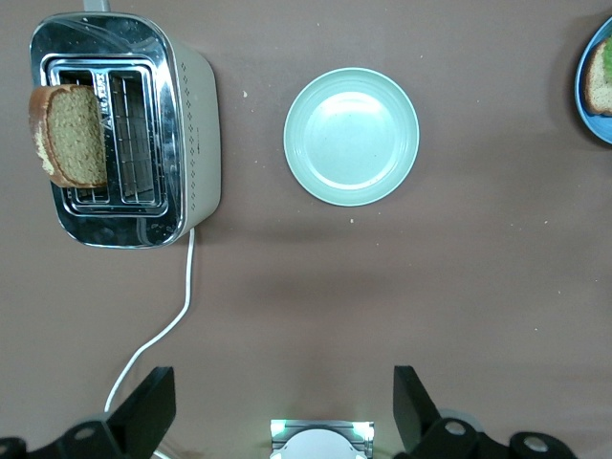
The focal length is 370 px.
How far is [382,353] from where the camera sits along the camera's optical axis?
0.663 meters

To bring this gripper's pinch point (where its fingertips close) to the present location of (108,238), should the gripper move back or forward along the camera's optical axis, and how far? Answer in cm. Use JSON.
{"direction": "forward", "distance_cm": 26.0}

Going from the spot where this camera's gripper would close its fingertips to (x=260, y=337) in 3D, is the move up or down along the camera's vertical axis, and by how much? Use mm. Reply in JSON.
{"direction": "down", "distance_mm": 122}

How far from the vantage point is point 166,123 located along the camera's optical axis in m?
0.392

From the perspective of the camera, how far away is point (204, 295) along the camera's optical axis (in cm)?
64.0

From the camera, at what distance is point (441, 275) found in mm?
623

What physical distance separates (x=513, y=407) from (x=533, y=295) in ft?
0.745

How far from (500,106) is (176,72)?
0.459 m

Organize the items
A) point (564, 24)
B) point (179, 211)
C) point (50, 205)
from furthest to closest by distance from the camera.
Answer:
point (50, 205), point (564, 24), point (179, 211)

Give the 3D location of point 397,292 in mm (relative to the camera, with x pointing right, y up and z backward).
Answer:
(150, -100, -632)

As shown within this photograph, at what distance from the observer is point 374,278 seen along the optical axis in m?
0.626

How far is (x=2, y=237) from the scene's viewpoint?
617 millimetres

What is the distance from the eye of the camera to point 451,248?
611mm

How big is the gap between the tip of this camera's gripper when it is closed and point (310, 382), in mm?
559

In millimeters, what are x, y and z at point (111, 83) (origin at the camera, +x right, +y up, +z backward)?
(-210, 159, -389)

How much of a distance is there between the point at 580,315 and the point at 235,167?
63.9 cm

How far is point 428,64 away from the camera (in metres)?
0.540

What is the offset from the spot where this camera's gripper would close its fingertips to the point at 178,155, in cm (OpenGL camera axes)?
(-13.2, 14.7, -23.9)

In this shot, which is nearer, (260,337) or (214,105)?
(214,105)

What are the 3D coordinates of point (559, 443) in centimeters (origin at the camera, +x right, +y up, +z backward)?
(6.5, -5.4, -9.5)

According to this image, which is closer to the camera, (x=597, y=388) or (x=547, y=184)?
(x=547, y=184)

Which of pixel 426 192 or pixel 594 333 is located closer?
pixel 426 192

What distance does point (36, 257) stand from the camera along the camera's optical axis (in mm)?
626

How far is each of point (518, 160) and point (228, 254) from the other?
1.602ft

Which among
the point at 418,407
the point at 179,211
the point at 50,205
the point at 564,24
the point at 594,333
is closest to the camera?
the point at 418,407

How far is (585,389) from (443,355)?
0.275 meters

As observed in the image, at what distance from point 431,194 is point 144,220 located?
42.0 cm
